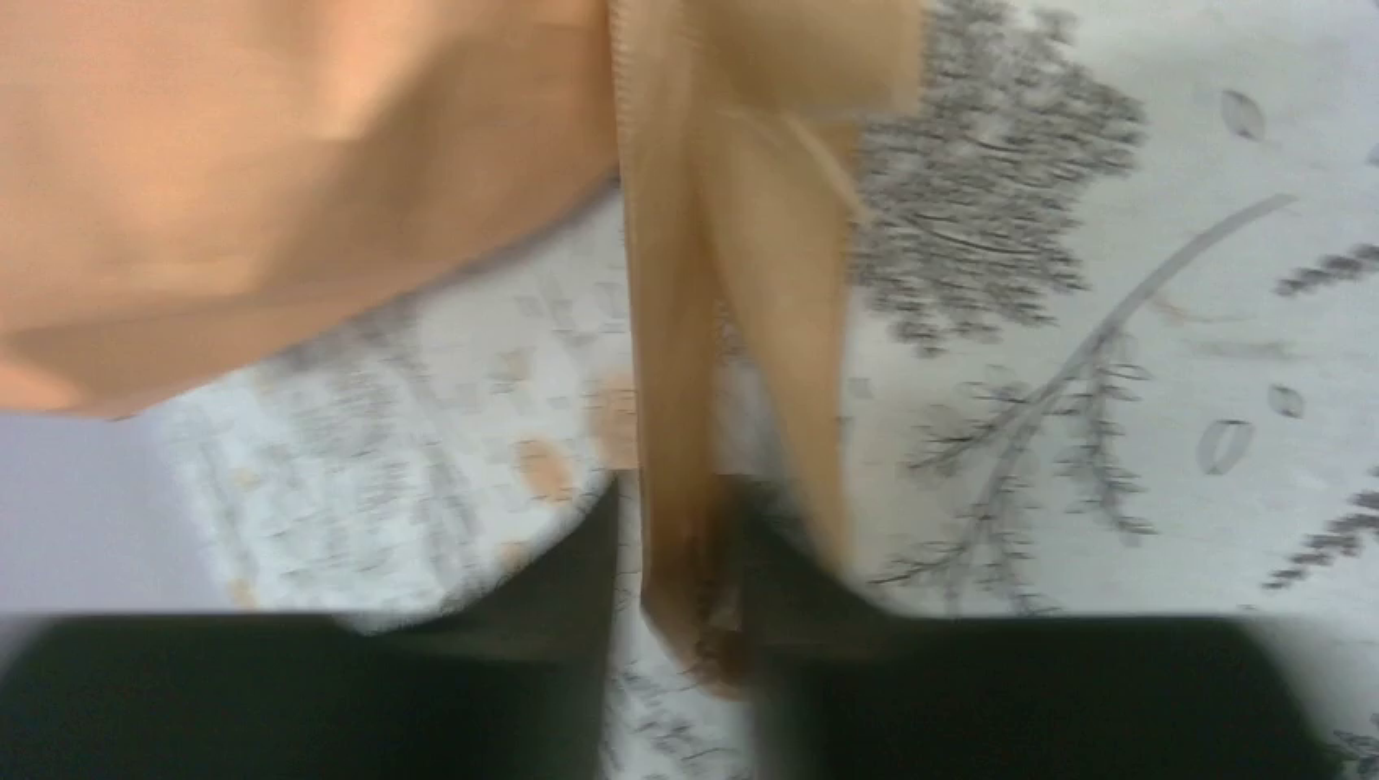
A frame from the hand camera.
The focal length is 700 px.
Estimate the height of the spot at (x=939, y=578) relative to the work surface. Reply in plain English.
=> It's 0 millimetres up.
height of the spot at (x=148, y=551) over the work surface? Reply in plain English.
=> Its height is 18 millimetres.
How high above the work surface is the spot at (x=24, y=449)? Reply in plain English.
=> It's 48 millimetres up.
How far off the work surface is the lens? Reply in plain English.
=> It's 113 millimetres up.
